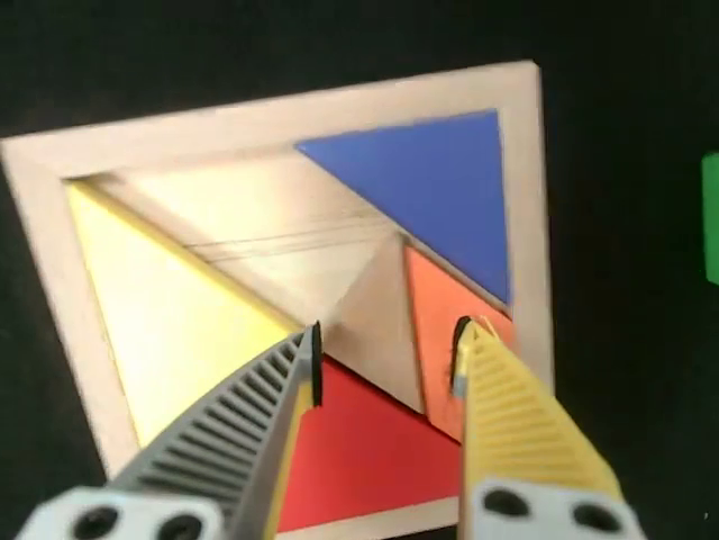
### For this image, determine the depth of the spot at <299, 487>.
14.0 cm

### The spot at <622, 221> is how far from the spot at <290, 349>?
9.4 cm

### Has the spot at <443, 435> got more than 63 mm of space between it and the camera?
yes

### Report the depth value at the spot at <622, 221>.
13.7 cm

